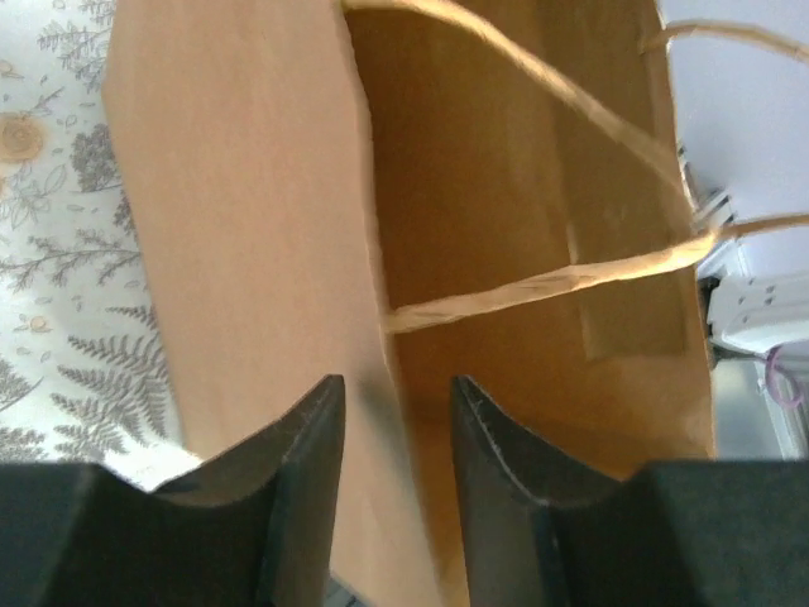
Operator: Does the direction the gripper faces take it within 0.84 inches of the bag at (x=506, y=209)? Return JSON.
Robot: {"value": false}
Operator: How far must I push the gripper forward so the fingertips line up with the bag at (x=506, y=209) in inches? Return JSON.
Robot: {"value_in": 3.9}
